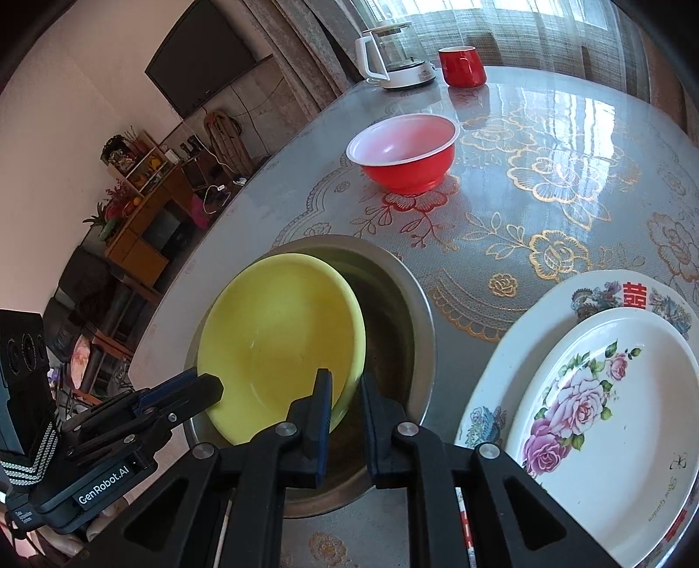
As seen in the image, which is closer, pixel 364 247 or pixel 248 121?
pixel 364 247

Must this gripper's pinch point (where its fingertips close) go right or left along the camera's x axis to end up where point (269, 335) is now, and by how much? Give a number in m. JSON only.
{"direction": "left", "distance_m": 0.053}

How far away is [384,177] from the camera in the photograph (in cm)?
22.2

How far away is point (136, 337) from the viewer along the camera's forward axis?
2069 mm

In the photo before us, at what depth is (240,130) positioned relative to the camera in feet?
4.64

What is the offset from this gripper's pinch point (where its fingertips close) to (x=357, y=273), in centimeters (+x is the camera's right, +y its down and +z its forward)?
(0.7, -5.6, 3.8)

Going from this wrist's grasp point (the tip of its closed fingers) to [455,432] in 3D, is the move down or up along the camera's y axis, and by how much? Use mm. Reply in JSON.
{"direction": "down", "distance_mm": 37}

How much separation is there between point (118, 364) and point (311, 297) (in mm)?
2862

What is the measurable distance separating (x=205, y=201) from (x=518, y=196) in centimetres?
204.0

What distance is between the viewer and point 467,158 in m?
0.24

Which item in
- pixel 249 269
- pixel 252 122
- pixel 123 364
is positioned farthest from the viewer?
pixel 123 364

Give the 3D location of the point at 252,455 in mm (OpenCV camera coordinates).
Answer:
(-26, 43, 66)

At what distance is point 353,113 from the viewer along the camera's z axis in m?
0.45

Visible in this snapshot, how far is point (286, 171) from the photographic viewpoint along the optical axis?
1.319ft

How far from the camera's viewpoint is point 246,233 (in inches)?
13.52

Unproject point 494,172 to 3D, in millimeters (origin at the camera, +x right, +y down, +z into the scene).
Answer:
(155, -137, 220)

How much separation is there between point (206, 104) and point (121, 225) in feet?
4.85

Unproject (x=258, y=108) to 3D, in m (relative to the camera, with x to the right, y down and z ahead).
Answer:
(-0.505, -1.169, 1.219)

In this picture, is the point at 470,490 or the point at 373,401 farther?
the point at 373,401

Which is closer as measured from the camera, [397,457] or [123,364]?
[397,457]

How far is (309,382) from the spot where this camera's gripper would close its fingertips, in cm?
4.2

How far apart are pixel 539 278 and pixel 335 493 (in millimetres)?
184

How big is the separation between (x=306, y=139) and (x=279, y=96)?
1.07 meters

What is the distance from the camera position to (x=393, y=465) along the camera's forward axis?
67mm

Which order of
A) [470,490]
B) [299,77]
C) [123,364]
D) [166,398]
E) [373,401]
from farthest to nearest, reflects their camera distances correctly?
[123,364], [299,77], [166,398], [373,401], [470,490]

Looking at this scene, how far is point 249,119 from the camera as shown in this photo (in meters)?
1.32

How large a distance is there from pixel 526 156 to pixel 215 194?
6.426 ft
